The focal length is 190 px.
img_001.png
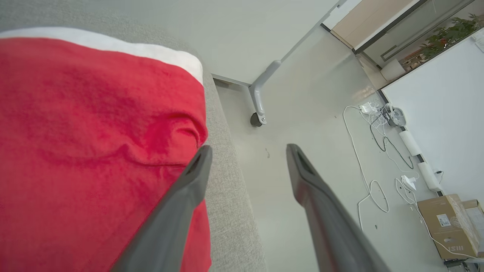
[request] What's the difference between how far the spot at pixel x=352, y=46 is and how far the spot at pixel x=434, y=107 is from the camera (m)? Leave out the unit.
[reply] 0.62
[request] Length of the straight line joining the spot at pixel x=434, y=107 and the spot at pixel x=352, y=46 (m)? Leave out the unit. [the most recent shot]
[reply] 1.37
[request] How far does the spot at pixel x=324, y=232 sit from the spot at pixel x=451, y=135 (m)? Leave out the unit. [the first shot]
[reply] 3.02
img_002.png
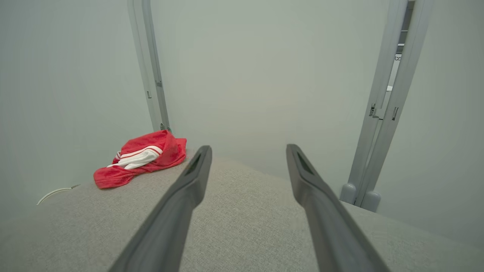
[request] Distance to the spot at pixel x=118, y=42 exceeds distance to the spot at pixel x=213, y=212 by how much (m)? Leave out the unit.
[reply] 0.48
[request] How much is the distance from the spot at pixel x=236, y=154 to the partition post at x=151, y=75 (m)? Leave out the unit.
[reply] 0.59
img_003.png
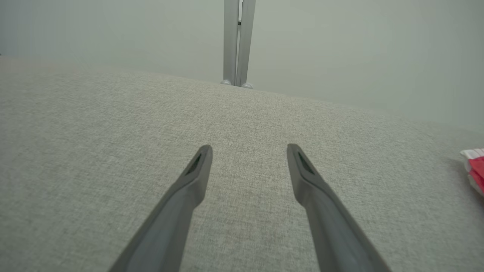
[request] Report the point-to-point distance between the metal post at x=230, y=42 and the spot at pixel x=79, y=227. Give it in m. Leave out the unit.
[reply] 0.53
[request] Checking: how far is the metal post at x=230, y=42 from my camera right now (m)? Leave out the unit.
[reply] 0.52
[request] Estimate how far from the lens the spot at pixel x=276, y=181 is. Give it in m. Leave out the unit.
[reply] 0.15
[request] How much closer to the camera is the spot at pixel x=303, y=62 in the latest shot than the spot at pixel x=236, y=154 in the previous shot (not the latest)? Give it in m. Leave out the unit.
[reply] 0.33
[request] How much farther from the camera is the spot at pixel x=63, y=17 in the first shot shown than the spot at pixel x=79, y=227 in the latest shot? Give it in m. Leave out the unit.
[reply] 0.07
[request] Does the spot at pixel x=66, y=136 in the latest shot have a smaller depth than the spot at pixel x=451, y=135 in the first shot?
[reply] yes
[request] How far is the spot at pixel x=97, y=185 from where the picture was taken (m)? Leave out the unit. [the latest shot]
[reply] 0.13
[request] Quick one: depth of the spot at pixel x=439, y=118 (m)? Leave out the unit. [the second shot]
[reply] 0.42
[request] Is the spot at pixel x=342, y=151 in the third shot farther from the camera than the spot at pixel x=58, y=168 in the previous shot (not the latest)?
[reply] no
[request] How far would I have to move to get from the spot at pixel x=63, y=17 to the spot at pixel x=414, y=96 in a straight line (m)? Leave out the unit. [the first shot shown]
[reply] 3.33
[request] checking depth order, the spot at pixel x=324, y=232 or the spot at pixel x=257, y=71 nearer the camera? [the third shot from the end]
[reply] spot at pixel x=324, y=232
